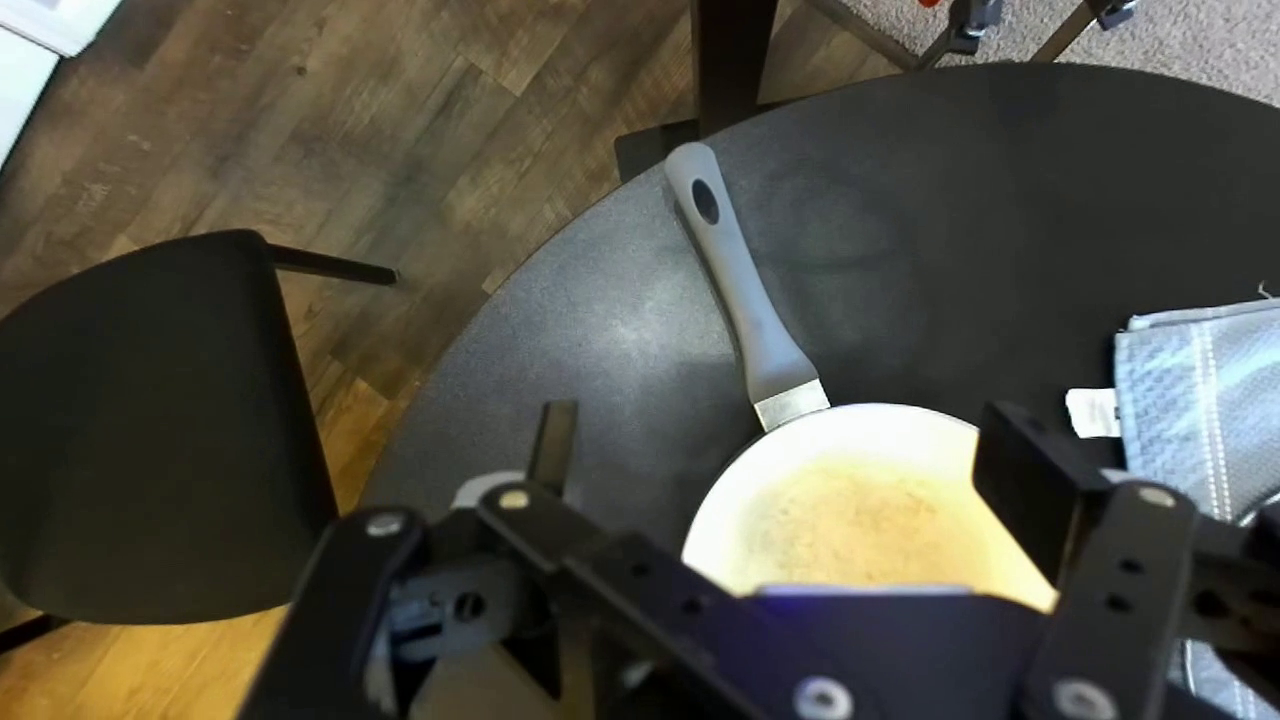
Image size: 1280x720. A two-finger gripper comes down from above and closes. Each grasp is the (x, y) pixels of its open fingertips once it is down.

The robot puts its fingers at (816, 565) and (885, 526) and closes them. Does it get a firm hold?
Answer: No

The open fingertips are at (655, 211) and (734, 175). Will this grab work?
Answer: No

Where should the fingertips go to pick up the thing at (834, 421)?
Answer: [[725, 373], [809, 334]]

